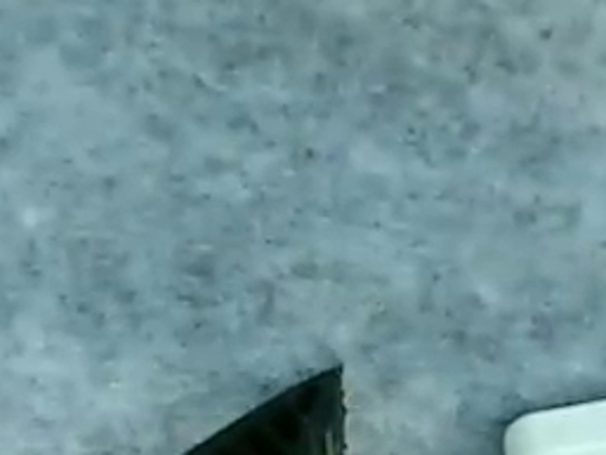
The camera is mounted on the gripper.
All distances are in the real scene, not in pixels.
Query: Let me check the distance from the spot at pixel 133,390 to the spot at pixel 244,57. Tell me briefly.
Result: Close to 4 centimetres.
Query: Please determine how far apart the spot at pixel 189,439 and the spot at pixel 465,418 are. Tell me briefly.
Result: Looks like 3 centimetres.
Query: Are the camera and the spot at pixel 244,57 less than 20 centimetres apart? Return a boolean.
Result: True
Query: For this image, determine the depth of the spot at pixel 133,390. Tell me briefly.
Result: 12 centimetres.
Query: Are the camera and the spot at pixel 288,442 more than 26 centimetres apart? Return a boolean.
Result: False
